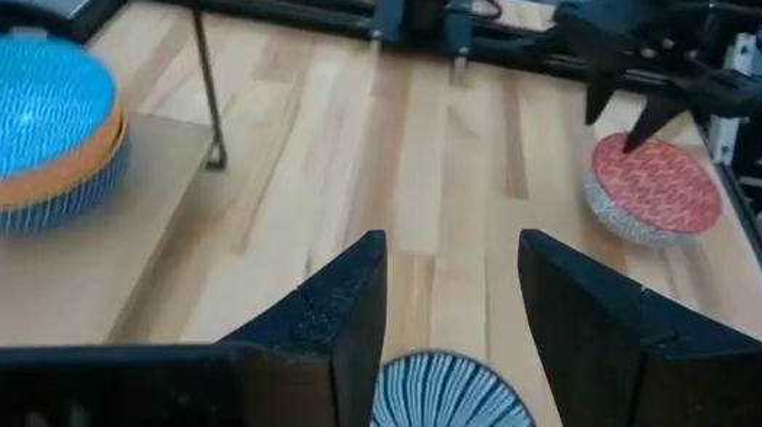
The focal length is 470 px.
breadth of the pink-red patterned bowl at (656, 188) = 12.6 centimetres
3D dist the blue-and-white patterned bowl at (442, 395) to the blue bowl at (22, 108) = 30.7 centimetres
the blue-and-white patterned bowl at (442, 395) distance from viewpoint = 29.3 centimetres
